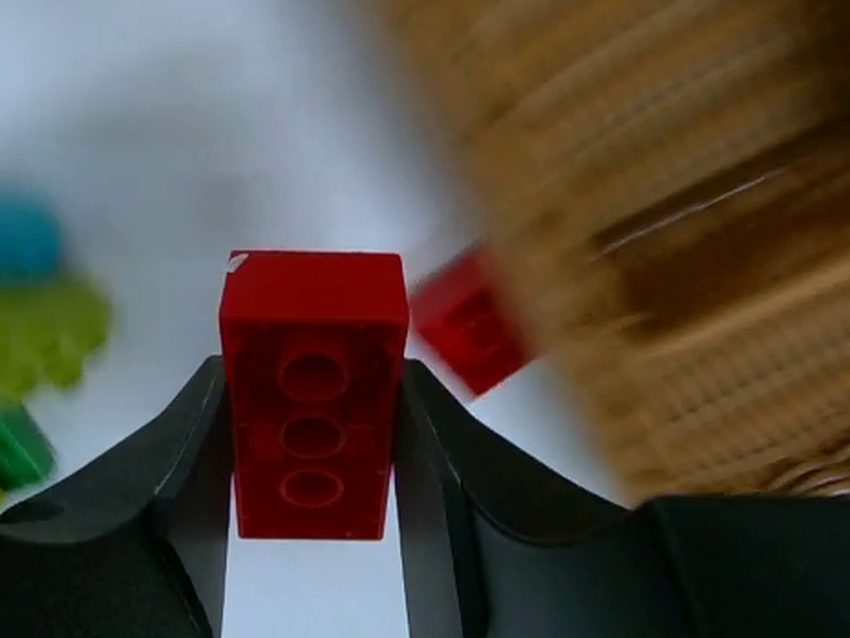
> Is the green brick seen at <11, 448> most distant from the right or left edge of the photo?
Right.
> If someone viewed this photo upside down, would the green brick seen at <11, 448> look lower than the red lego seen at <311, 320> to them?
No.
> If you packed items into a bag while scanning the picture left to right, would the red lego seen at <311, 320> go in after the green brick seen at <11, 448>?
Yes.
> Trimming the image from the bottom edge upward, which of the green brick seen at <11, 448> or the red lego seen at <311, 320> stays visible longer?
The red lego.
